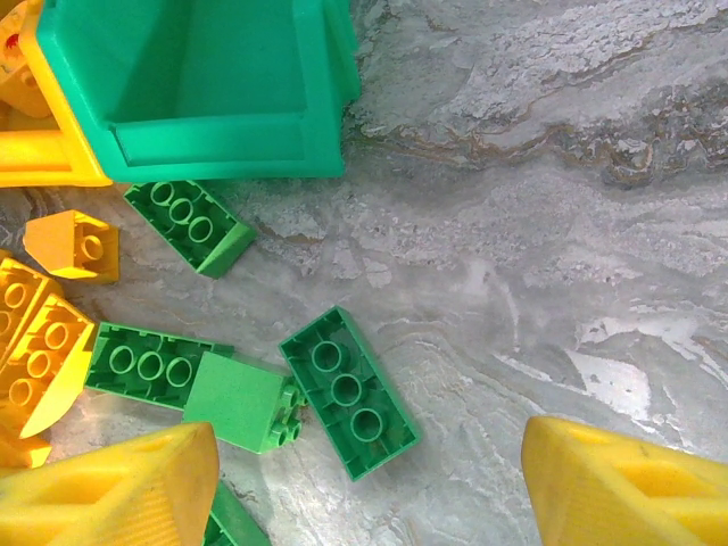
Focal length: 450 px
Still short of the yellow-orange bin at x=43, y=148 after the jaws advance 6 cm straight ahead? Reply YES or NO. -> YES
Does the yellow-orange bin at x=43, y=148 lie on the left-hand or right-hand side of the gripper? -> left
